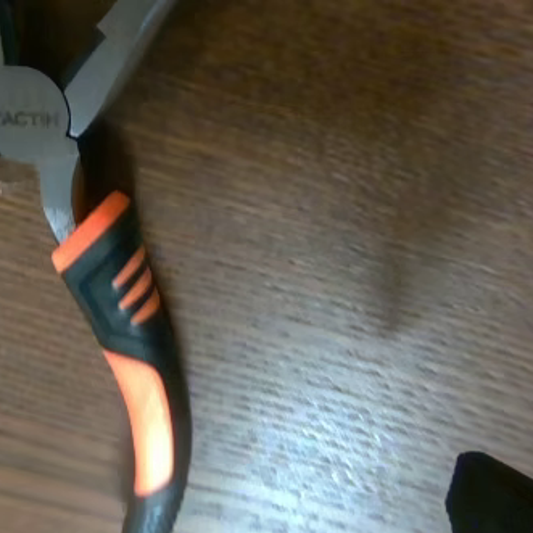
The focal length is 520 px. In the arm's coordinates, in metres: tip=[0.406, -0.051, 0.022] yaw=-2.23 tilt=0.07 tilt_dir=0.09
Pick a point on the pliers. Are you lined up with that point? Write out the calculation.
Pliers: at (28, 113)
Spot straight below the gripper: (195, 406)
Error right in the picture ≈ -0.030 m
Error up in the picture ≈ 0.062 m
Picture right, in the arm's axes = (cos(yaw), sin(yaw)) = (cos(-2.23), sin(-2.23)) = (-0.612, -0.790)
Picture up, in the arm's axes = (-sin(yaw), cos(yaw)) = (0.790, -0.612)
Move = error right × picture right + error up × picture up = -0.030 × (-0.612, -0.790) + 0.062 × (0.790, -0.612) = (0.067, -0.014) m
New position = tip + move = (0.406, -0.051) + (0.067, -0.014) = (0.473, -0.065) m
Length of the move = √(0.067² + (-0.014)²) = 0.068 m
Lined up (within 0.02 m)? 0.068 ≥ 0.02, so no
